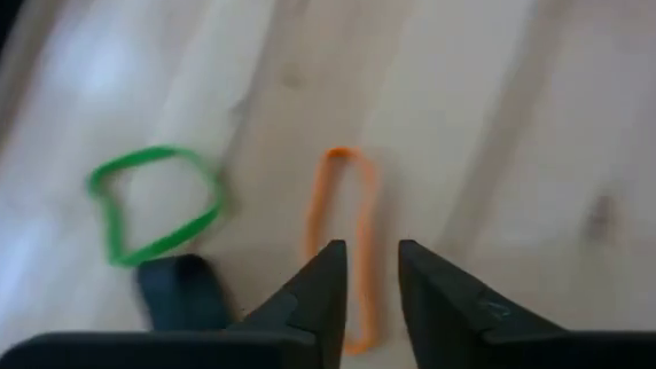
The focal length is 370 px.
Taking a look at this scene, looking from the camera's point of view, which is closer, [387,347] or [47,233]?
[387,347]

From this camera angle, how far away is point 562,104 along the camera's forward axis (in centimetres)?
13.4

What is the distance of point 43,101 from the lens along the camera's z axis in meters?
0.180

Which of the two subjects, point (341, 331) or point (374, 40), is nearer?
point (341, 331)

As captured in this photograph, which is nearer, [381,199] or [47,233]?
[381,199]

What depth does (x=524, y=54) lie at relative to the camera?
0.456ft

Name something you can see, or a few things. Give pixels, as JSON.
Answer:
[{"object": "orange band", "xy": [348, 238]}]

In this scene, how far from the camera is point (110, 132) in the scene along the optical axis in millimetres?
171

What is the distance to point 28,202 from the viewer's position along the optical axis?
0.176m

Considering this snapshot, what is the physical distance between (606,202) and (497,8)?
8.3cm

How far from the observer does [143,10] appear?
175 mm

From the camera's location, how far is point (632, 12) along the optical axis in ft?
0.436

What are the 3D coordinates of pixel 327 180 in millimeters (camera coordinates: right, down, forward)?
(0, -2, 148)

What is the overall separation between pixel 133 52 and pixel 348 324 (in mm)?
154

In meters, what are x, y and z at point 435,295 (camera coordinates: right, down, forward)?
(0.022, 0.022, 0.074)

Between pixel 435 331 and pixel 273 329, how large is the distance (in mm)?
35

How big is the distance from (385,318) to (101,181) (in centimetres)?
13.6

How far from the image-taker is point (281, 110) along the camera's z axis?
15.6cm
